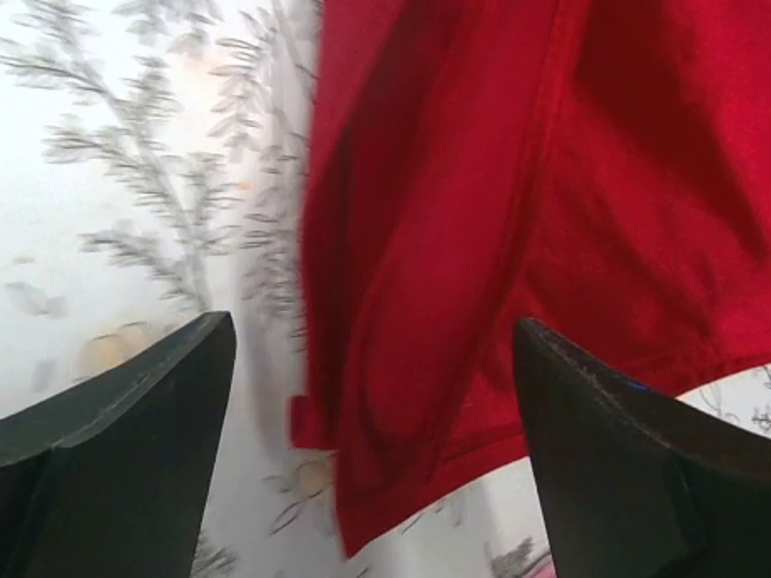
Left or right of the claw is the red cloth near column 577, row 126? right
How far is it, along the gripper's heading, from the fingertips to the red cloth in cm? 8.5cm
